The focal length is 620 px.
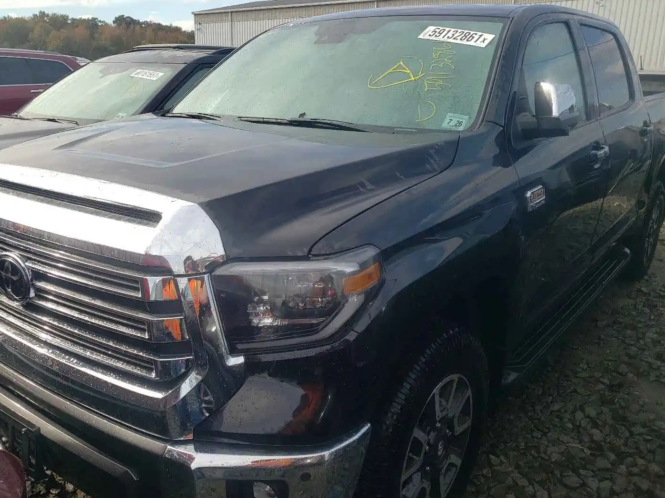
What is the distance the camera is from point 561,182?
2.80 m

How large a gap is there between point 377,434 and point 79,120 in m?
4.31

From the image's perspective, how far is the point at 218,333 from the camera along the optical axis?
62.7 inches

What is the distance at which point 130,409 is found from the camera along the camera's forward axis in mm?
1675

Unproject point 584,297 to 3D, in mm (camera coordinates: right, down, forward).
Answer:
(1470, 286, 3623)

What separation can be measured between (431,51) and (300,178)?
1.25m

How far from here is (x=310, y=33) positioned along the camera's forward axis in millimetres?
3256

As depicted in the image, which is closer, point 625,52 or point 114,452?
point 114,452

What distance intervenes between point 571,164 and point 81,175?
7.14ft

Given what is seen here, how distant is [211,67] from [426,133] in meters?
3.65

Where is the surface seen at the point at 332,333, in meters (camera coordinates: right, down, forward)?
(0.00, 0.22, 1.63)

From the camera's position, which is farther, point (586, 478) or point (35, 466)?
point (586, 478)

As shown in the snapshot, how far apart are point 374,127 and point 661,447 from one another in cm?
209

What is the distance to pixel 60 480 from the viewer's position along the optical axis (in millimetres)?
2563

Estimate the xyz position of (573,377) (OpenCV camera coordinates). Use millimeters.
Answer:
(1408, 755, 3625)

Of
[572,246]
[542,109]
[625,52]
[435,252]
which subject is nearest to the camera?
[435,252]

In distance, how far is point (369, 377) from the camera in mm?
1702

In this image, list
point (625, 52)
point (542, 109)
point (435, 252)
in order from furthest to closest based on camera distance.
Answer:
point (625, 52), point (542, 109), point (435, 252)

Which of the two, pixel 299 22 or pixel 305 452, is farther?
pixel 299 22

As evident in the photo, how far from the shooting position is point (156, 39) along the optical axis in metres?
30.6

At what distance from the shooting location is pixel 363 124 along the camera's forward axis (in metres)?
2.60

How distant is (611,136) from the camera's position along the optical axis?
11.5ft

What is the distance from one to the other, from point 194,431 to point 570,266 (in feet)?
7.34
